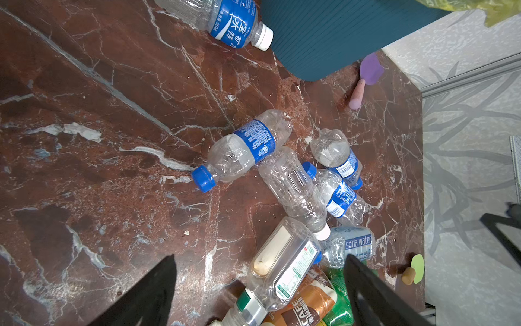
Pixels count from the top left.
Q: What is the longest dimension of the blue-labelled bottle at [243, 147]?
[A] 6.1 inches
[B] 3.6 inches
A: [A] 6.1 inches
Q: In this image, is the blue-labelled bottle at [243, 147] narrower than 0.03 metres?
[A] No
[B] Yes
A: [A] No
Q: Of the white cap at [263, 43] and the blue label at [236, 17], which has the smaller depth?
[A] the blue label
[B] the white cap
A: [A] the blue label
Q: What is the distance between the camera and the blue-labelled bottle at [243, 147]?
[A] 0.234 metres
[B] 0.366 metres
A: [A] 0.234 metres
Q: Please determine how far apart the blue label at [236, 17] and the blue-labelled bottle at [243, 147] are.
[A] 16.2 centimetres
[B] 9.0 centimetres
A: [A] 16.2 centimetres
